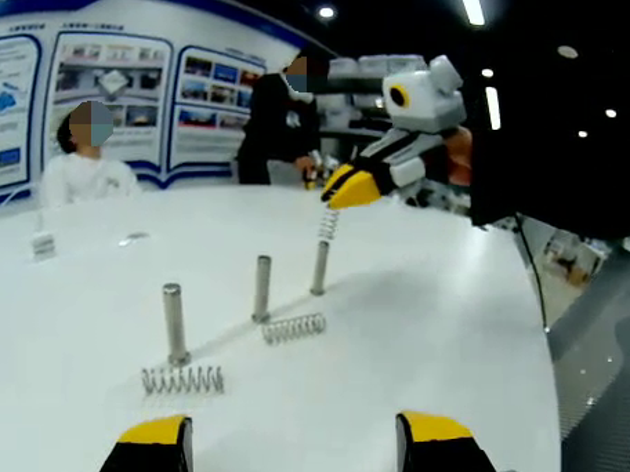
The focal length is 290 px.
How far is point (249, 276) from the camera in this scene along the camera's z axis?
0.333m

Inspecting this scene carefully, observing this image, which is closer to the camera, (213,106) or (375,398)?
(375,398)

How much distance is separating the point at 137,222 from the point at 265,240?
280mm

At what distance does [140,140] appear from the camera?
183.6 centimetres

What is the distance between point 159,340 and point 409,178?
257mm

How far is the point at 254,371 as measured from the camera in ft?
0.586

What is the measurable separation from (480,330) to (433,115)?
23.0 cm

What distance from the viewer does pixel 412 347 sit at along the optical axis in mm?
235

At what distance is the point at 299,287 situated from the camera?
0.322 meters

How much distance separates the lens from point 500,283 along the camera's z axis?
458 millimetres

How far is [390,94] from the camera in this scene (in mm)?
278

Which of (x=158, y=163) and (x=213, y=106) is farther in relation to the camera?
(x=213, y=106)

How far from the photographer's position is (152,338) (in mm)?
190

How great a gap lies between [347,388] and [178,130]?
7.883 ft

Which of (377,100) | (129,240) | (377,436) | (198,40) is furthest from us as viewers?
(377,100)

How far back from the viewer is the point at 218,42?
2.076 meters

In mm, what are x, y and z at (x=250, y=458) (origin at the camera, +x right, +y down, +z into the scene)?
(-30, 110, 112)

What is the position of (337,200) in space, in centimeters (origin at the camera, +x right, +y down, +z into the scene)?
(2.1, -3.3, 27.2)

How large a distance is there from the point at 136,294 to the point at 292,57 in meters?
3.278

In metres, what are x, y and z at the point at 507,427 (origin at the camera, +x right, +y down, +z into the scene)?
(0.143, 0.126, 0.141)

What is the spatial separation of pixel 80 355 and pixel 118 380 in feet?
0.150

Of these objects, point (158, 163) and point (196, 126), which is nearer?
point (158, 163)

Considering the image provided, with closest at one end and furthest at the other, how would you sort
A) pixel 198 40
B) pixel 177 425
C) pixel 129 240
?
pixel 177 425, pixel 129 240, pixel 198 40
